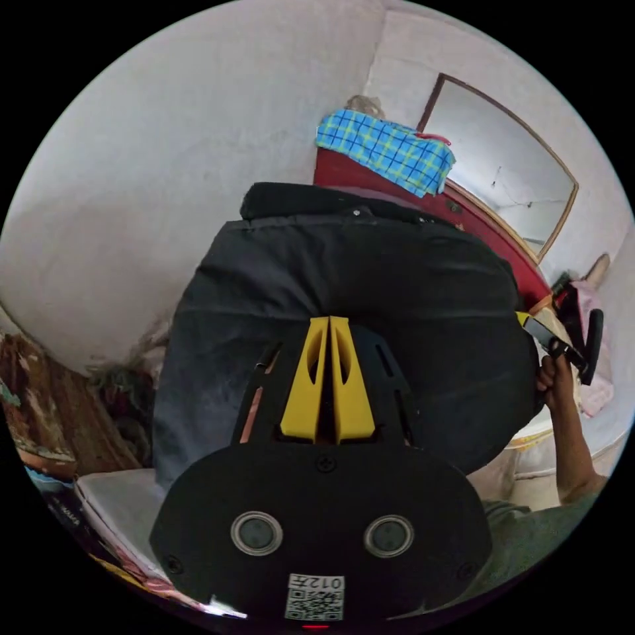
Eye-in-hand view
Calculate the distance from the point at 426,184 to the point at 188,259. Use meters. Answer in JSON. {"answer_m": 1.701}
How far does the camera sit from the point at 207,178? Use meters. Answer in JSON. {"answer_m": 0.684}
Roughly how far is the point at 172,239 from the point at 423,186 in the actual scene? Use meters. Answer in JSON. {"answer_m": 1.670}
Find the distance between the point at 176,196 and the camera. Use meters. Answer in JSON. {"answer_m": 0.605}
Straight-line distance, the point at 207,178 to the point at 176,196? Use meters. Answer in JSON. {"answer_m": 0.191}
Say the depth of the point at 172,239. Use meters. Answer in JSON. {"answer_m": 0.735}
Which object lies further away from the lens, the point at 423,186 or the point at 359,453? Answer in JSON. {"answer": "point at 423,186"}
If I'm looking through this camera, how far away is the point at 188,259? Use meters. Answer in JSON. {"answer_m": 0.912}
